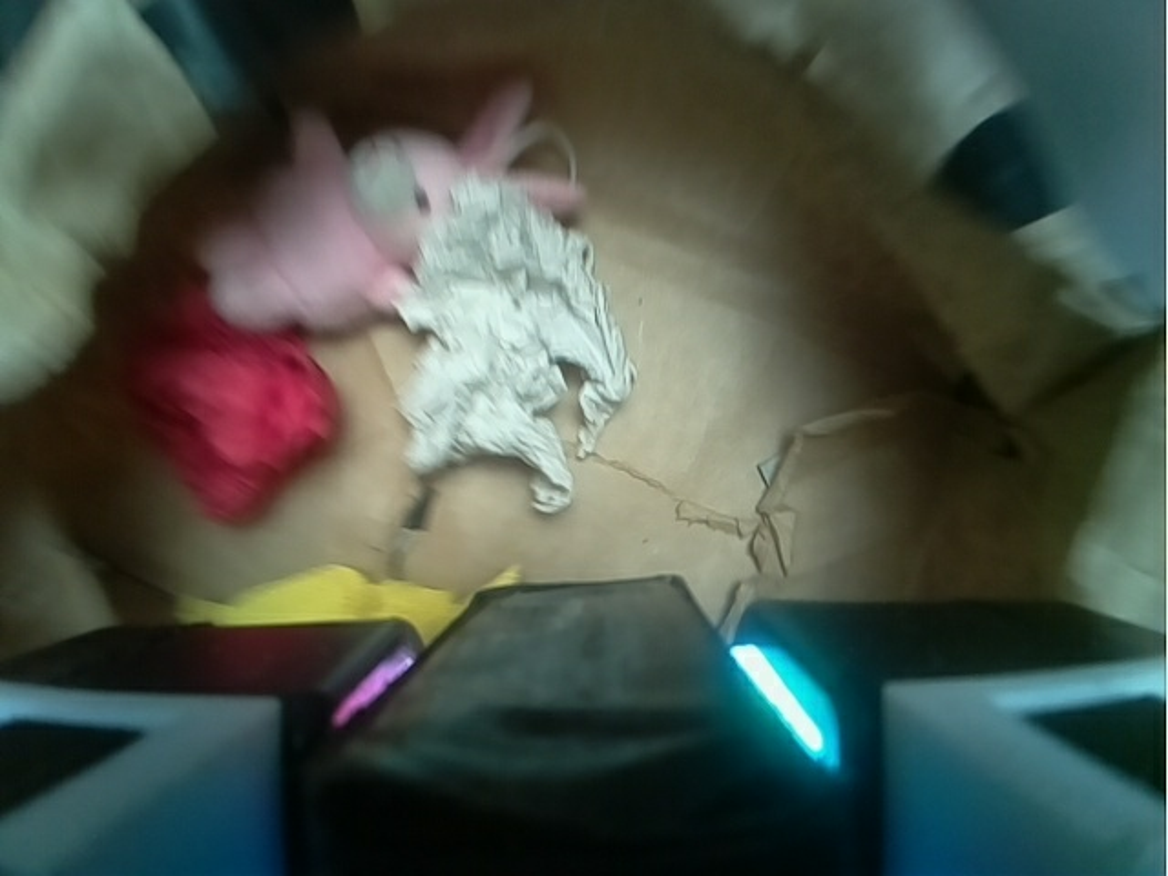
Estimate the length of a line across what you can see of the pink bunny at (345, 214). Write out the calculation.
Real span ≈ 9.6 cm
Opposite edges: (210, 283), (522, 124)
Apparent span = √((522 - 210)² + (283 - 124)²) = 350 px
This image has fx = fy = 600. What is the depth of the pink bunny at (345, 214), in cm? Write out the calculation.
Depth = focal length × real span / apparent span = 600 × 9.6 / 350 = 16.5 cm
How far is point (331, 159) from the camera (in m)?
0.160
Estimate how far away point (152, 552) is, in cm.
18.0
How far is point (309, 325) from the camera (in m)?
0.172
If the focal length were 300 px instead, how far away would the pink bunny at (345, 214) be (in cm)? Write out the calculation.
Depth = focal length × real span / apparent span = 300 × 9.6 / 350 = 8.2 cm
